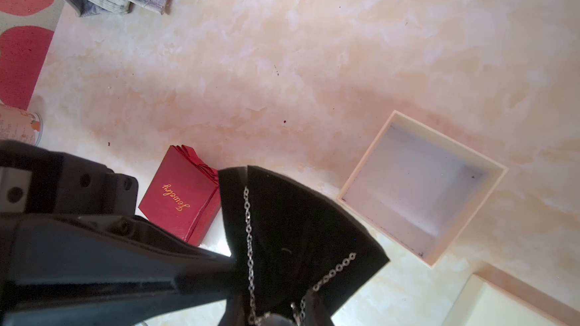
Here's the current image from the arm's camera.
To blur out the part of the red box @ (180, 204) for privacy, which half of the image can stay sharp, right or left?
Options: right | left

right

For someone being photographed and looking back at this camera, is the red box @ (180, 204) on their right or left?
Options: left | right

right

